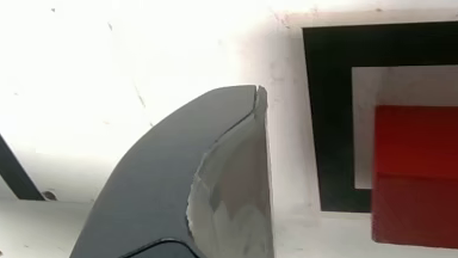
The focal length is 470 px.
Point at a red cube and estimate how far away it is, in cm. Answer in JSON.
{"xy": [433, 169], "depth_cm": 16.5}
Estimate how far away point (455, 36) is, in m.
0.17
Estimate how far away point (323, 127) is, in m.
0.21
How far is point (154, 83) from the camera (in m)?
0.21
